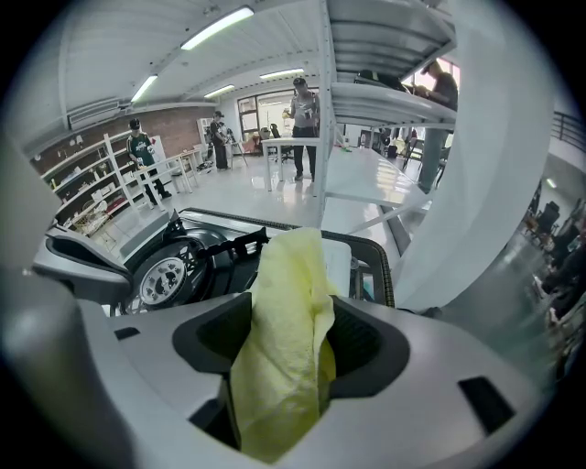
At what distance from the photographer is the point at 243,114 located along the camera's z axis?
12.856 feet

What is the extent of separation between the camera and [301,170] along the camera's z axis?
2.497m

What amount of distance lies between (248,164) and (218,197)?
2.012 metres

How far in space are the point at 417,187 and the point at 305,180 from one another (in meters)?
1.954

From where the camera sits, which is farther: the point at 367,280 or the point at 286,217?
the point at 286,217

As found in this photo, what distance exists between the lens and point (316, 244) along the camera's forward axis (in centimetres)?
9.8

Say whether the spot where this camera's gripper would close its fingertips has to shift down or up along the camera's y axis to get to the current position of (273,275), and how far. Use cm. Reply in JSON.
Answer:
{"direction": "up", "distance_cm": 2.0}

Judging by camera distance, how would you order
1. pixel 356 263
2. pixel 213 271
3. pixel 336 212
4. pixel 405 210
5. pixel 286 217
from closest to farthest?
1. pixel 213 271
2. pixel 356 263
3. pixel 405 210
4. pixel 336 212
5. pixel 286 217

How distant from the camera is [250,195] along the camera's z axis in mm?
2103

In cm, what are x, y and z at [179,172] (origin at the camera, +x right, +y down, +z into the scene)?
(-230.4, -118.1, 229.6)

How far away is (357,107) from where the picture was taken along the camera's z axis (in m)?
0.596

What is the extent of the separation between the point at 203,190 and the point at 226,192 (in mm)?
673

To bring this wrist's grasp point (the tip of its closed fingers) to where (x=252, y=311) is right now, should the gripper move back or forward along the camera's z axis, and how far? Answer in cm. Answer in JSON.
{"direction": "back", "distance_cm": 1.9}

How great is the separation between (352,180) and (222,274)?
762 millimetres

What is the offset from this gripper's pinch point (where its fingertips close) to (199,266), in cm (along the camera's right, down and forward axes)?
(-10.1, -1.0, 3.6)

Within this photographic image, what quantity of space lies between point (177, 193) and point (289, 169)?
2613 millimetres

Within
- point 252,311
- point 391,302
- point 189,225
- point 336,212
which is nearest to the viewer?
point 252,311

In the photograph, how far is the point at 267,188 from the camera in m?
2.171

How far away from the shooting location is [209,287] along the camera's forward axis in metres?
0.125

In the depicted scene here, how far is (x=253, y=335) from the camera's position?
81 millimetres

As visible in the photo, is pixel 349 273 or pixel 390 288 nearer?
pixel 349 273

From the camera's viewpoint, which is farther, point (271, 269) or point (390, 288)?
point (390, 288)

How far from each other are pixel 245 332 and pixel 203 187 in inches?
127.25

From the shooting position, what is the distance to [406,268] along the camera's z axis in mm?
505

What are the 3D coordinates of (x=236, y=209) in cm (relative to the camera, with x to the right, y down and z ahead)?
(-73.7, -27.5, 180.1)

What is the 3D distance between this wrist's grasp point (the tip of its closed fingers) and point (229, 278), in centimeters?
6.4

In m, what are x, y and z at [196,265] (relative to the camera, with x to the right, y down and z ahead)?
(-0.113, 0.043, 0.144)
